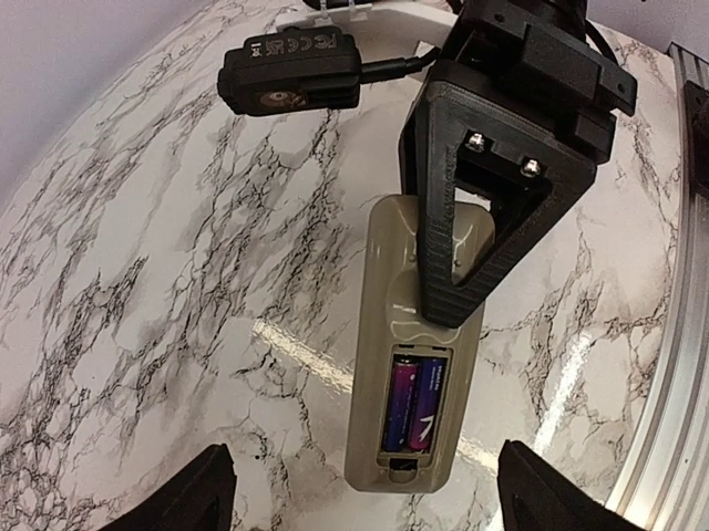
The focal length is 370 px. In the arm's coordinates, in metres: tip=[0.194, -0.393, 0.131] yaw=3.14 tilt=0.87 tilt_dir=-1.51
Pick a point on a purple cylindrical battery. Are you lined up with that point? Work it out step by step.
Purple cylindrical battery: at (432, 367)
Where the gripper would land if lowered straight down: (377, 459)
Gap right in the image: about 0.023 m
Gap up in the image: about 0.035 m
Image right, in the arm's axes = (cos(yaw), sin(yaw)) = (cos(3.14), sin(3.14)) = (-1.000, 0.002)
Image up, in the arm's axes = (-sin(yaw), cos(yaw)) = (-0.002, -1.000)
Move = gap right * image right + gap up * image up = 0.023 * (-1.000, 0.002) + 0.035 * (-0.002, -1.000) = (-0.023, -0.035) m
Goal = tip + move = (0.194, -0.393) + (-0.023, -0.035) = (0.171, -0.428) m
Length of the move = sqrt((-0.023)^2 + (-0.035)^2) = 0.042 m
Lined up (within 0.02 m)? 0.042 >= 0.02, so no
